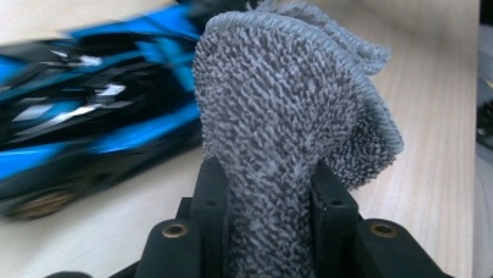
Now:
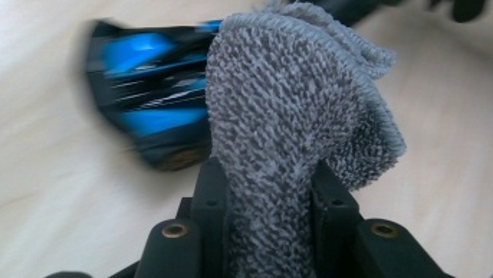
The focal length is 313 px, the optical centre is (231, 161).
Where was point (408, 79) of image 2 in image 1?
hidden
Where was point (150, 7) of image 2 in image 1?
[16, 12]
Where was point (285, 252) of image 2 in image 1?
moved
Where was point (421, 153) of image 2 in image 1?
hidden
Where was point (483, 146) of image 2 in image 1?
[415, 132]
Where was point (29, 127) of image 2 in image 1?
out of view
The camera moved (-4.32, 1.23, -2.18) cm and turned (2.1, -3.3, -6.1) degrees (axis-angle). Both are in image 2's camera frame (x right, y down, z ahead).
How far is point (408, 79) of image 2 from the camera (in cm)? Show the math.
Same point in image 1: hidden, so can't triangulate
Depth: about 21.6 cm
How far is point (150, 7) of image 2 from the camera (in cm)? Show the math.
Same point in image 1: (16, 12)
Lens distortion: small
Corrected for the turn = (16, 12) rotated by (-2.1, 3.3, 6.1) degrees = (60, 11)
Shift in x = 60 - 150 = -90 px
Pixels from centre = 60 - 231 = -171 px
Depth = (focal length * move right - pixels from centre * move ahead) / shift = (313 * (-4.32) - (-171) * (-2.18)) / (-90) = (-1352.16 - 372.78) / (-90) = -1724.94 / (-90) = 19.2 cm
